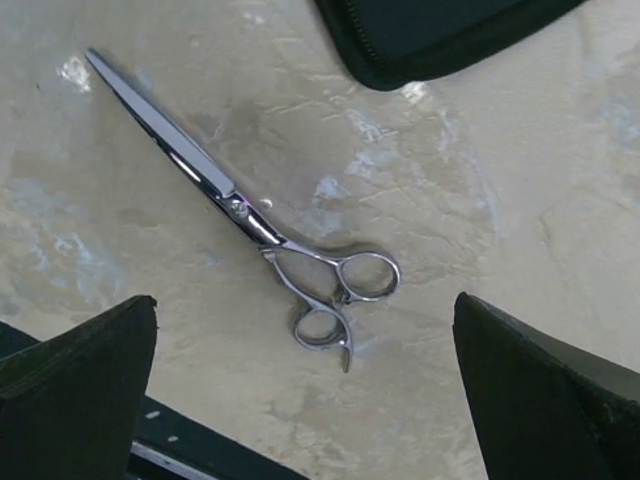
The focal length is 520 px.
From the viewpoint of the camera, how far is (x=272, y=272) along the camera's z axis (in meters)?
0.212

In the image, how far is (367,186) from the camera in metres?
0.204

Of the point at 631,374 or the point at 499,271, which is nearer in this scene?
the point at 631,374

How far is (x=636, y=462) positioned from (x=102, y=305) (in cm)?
18.6

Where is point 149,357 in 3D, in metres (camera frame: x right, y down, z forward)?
(-0.047, 0.033, 0.141)

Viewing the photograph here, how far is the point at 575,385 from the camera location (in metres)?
0.083

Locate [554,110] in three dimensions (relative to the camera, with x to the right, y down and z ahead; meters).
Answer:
(0.093, -0.052, 0.206)

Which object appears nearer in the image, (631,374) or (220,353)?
(631,374)

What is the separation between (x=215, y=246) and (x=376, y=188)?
0.067 meters

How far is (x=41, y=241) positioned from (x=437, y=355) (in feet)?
0.601

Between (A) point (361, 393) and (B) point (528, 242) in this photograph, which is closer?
(B) point (528, 242)

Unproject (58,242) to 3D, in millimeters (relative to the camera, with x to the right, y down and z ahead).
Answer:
(-96, 1, 186)

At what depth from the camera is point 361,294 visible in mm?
225

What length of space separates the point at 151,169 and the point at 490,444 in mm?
138

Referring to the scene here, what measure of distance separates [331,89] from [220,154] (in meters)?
0.046

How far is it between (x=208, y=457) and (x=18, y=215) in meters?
0.149

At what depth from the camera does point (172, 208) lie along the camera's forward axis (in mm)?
190

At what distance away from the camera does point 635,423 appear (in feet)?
0.217

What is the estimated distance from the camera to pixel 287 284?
21.2 cm

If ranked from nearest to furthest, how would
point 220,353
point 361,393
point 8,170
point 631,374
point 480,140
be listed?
point 631,374 < point 8,170 < point 480,140 < point 220,353 < point 361,393

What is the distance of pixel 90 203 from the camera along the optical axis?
0.183 metres

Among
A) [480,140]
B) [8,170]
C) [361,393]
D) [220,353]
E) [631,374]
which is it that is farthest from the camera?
[361,393]

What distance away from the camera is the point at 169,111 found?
175 mm
